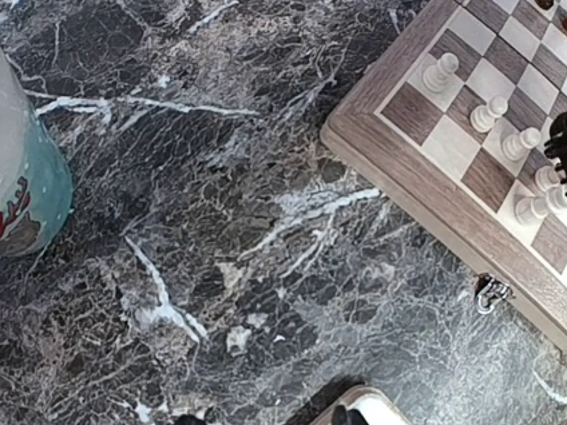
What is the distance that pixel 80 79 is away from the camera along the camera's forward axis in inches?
10.41

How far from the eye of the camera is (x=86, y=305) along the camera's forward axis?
235 millimetres

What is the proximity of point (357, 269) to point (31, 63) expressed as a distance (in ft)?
0.811

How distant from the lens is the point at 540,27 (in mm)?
296

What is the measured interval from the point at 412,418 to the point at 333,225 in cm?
12.5

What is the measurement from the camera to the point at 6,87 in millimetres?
136

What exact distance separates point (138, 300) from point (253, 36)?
0.593 ft

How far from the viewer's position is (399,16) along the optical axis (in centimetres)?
30.8

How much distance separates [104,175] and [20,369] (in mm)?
124

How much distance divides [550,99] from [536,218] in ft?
0.318

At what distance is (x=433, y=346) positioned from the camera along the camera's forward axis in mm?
256

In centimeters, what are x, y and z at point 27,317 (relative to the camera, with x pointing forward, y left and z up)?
(22.8, 14.4, -6.1)

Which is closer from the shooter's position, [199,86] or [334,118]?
[334,118]

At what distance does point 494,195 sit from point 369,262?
0.085 metres

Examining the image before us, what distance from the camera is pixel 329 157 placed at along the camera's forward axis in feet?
0.900

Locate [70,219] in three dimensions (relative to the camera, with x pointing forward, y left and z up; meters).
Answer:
(0.244, 0.122, -0.005)

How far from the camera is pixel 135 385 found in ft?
0.752

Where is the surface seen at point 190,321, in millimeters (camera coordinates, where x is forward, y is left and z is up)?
(242, 50, -59)

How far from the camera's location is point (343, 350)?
24.9cm

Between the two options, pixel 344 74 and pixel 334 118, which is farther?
pixel 344 74
